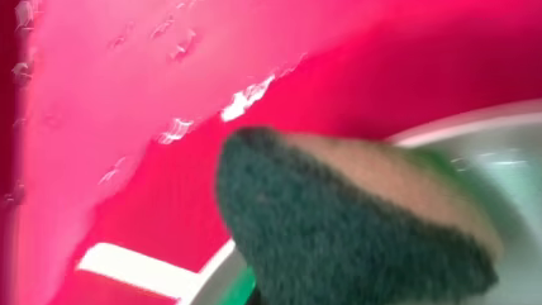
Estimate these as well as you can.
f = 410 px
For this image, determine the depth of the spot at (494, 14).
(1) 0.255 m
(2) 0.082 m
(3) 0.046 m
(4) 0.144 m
2
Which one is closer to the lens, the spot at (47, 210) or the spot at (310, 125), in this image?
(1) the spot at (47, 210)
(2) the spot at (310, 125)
2
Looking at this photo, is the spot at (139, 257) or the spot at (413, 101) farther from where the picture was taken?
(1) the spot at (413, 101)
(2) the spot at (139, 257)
2
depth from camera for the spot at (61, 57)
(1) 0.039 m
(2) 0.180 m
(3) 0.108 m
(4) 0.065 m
3
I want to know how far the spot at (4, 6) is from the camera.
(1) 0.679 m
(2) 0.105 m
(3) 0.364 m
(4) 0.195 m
2
